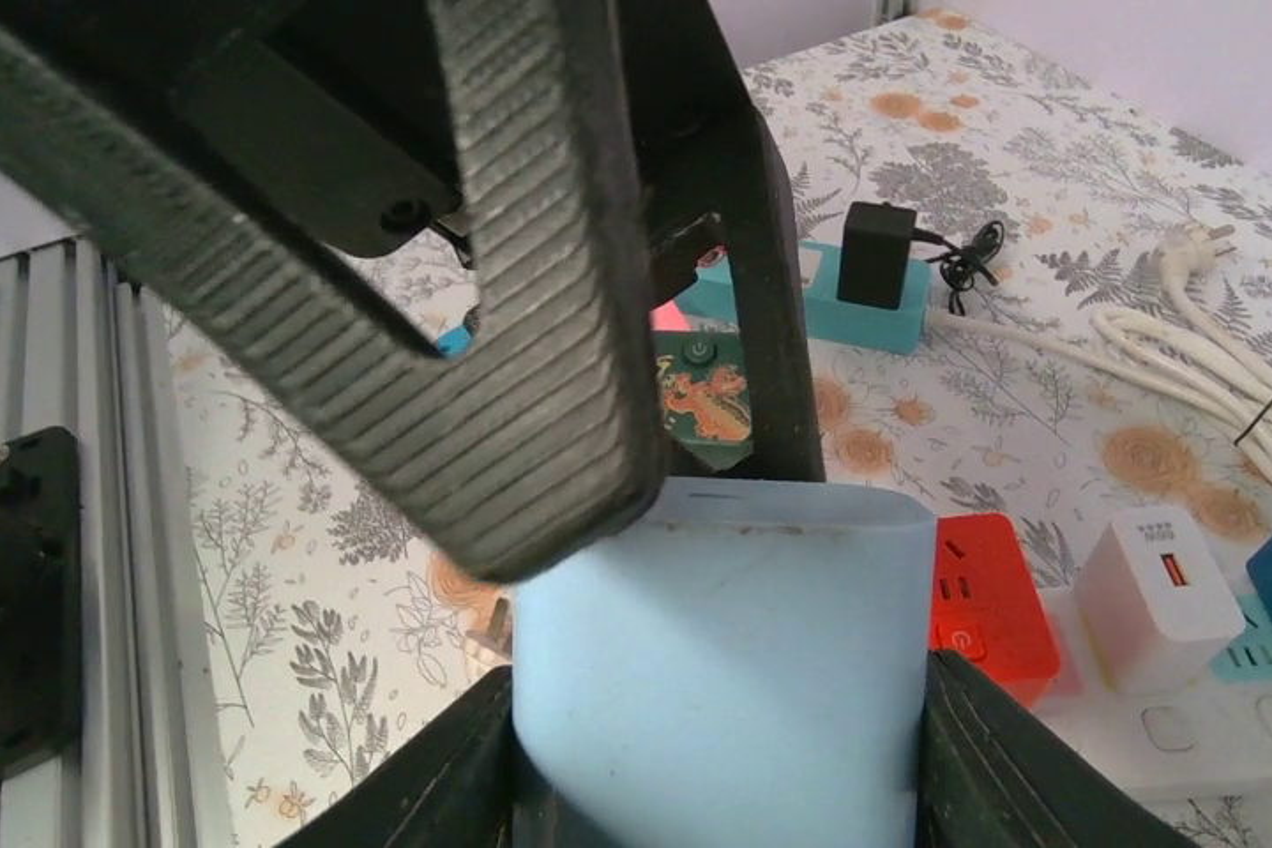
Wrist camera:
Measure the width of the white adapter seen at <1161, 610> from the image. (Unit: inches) 2.1 inches, roughly.
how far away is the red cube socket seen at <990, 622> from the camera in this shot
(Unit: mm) Its depth is about 239 millimetres.
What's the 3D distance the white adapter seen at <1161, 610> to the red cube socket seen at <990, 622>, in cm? Around 6.1 centimetres, point to point.
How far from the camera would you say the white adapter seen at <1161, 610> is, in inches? Roughly 9.8 inches from the viewpoint.
